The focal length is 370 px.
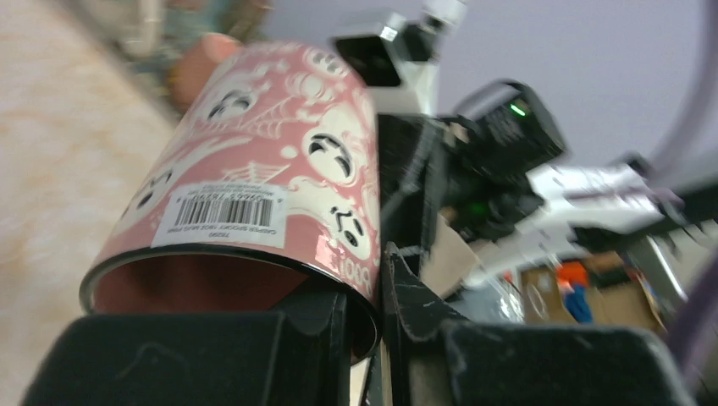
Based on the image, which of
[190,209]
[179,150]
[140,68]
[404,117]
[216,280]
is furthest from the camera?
[140,68]

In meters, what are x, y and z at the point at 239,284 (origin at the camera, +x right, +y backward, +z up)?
(-0.051, -0.148, -0.033)

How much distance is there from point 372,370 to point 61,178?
493 mm

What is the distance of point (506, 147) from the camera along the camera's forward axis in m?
0.268

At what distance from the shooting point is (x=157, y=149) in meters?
0.467

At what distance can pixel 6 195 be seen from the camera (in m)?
0.337

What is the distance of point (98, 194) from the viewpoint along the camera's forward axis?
0.395m

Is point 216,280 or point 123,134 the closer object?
point 216,280

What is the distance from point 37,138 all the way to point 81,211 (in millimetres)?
88

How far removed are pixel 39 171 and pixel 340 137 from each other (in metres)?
0.400

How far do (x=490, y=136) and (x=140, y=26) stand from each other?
438 millimetres

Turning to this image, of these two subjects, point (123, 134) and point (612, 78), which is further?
point (612, 78)

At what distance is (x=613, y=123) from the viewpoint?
71.2 cm

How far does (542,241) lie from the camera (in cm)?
50.6

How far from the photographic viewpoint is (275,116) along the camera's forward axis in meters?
0.114

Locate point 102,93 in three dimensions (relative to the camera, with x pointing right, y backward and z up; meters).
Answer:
(-0.321, -0.443, 0.134)

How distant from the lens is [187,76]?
48.5 cm

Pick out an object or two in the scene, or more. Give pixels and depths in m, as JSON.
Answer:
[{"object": "white barcode label", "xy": [229, 216], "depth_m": 0.087}]
